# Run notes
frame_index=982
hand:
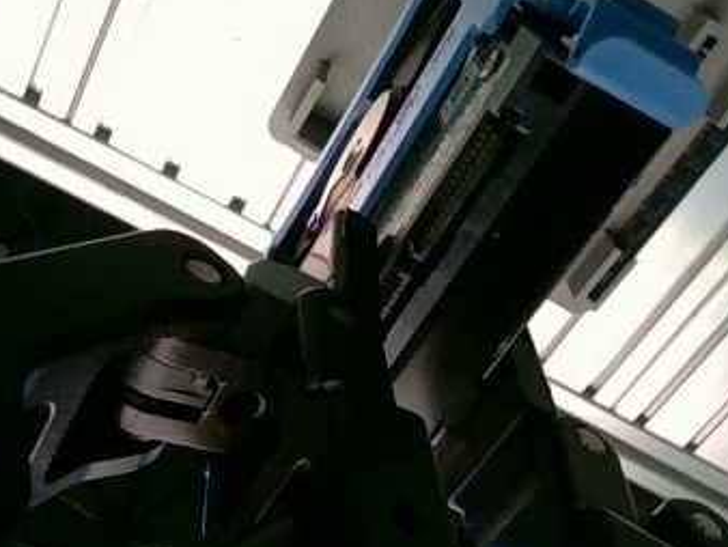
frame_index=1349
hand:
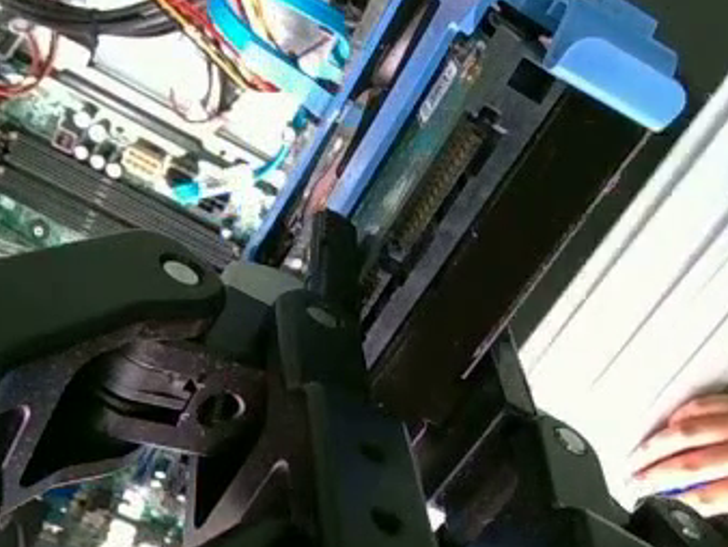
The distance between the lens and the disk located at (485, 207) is 122 millimetres.
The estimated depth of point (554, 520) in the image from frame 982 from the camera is 111 millimetres.
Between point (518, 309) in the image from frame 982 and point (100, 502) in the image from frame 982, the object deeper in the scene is point (100, 502) in the image from frame 982.
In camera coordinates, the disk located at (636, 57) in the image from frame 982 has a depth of 117 millimetres.
